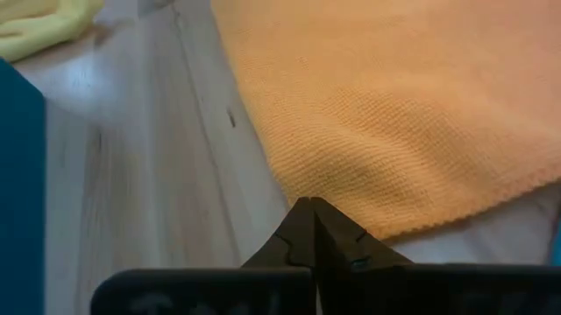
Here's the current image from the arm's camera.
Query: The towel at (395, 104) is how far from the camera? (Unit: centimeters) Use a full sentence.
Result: The towel at (395, 104) appears at a camera distance of 11.6 cm.
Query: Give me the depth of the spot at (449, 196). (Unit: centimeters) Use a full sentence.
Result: From where the picture was taken, the spot at (449, 196) is about 9.8 cm away.
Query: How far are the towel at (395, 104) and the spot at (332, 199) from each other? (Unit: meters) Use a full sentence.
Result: The estimated distance from the spot at (332, 199) to the towel at (395, 104) is 0.047 m.
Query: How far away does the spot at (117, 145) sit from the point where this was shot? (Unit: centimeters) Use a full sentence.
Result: From the viewpoint of this photo, the spot at (117, 145) is 16.7 cm away.
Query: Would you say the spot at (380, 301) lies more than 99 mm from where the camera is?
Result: no
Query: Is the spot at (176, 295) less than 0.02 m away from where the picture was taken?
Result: no
